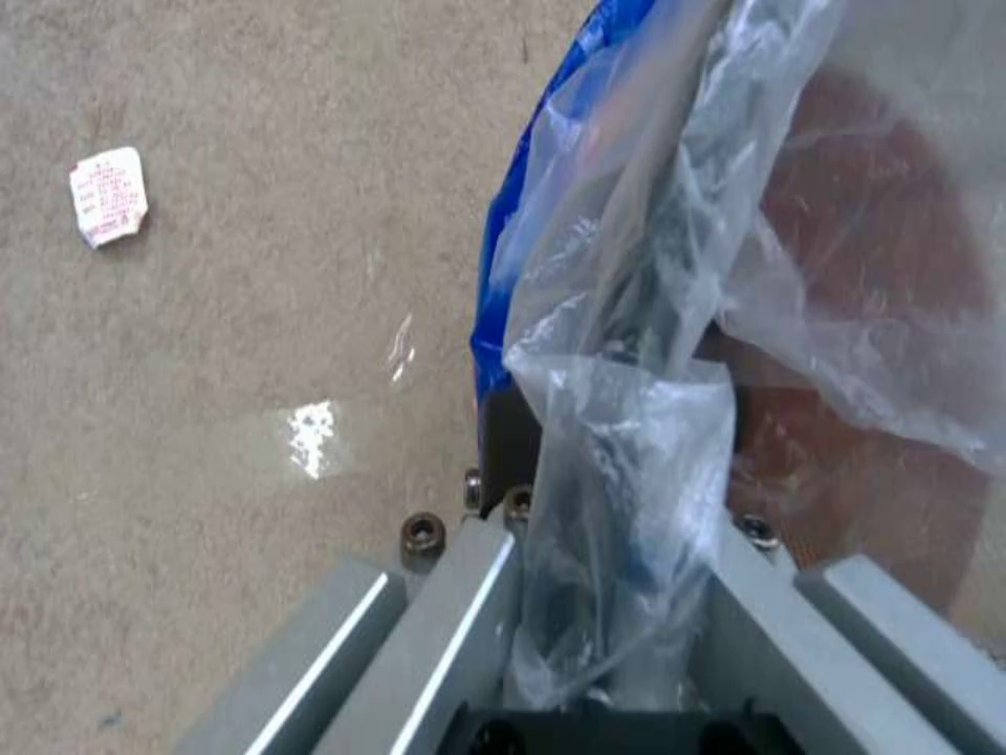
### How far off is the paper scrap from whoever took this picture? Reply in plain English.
It's about 35.7 centimeters away.

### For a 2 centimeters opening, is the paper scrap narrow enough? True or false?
False

